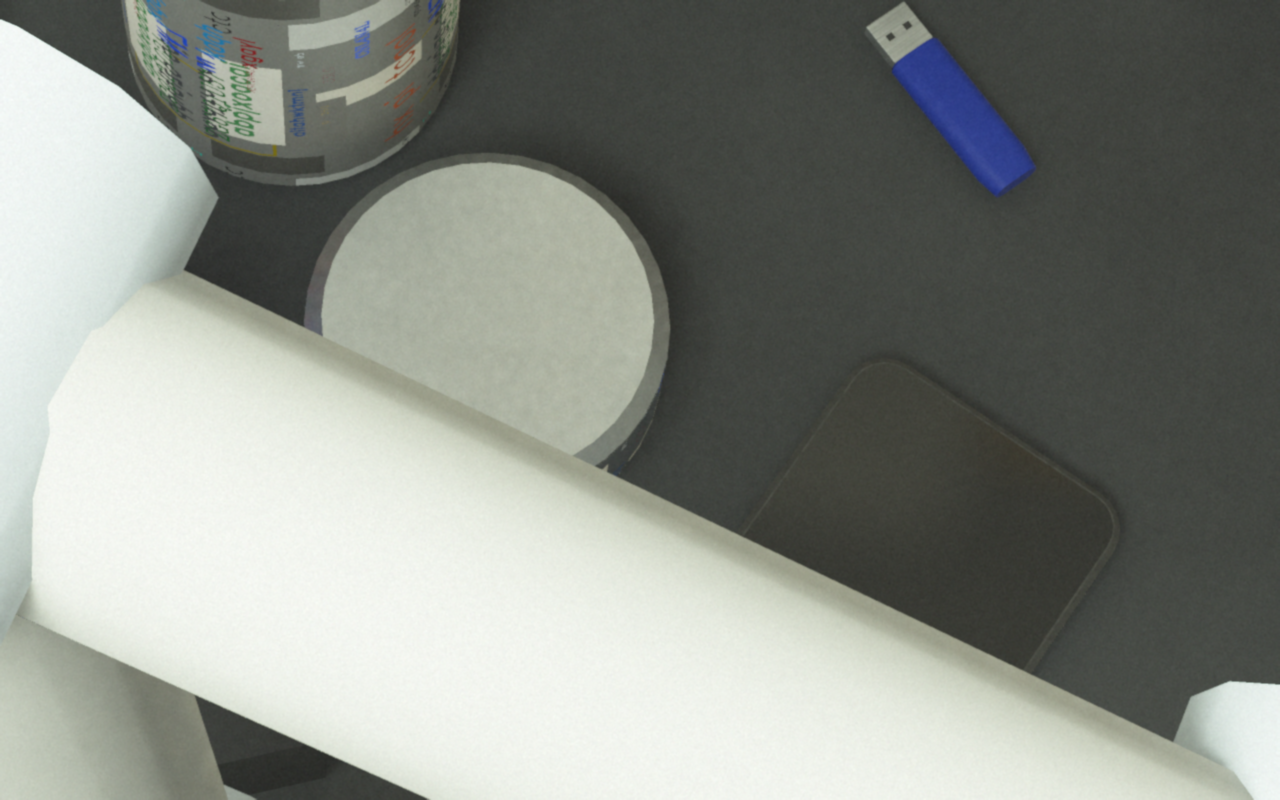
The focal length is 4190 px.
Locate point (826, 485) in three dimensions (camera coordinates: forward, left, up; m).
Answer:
(0.992, -0.044, -0.020)

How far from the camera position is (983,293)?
1018mm

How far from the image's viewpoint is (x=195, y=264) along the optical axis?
3.307ft

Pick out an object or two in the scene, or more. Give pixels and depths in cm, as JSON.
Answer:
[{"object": "can", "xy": [504, 299], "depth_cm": 97.3}]

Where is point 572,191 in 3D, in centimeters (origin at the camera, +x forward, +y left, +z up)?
(98.2, 1.6, 4.9)

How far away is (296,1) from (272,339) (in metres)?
0.463

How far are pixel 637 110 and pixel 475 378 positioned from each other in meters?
0.097

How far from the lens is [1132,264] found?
1.023 m

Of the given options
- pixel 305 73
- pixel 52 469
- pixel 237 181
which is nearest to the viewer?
pixel 52 469

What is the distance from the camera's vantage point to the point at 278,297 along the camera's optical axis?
1.007 metres

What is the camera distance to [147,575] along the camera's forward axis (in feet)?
1.441

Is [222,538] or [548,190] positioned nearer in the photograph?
[222,538]

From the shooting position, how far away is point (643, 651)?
1.484ft

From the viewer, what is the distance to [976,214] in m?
1.024

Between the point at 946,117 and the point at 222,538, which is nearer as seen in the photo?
the point at 222,538

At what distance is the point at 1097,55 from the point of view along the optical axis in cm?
103.9

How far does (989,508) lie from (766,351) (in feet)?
0.218

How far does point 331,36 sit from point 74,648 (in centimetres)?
42.9
